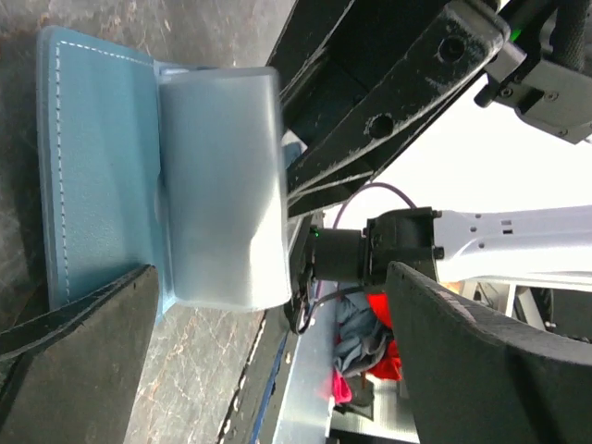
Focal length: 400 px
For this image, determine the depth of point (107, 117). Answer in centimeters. approx. 11.3 centimeters
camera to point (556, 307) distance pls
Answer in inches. approx. 35.9 inches
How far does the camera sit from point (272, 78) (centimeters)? approx. 13.9 centimeters
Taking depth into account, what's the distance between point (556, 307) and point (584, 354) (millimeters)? approx. 1012 millimeters
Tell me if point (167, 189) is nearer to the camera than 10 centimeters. no
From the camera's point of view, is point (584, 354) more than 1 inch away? yes
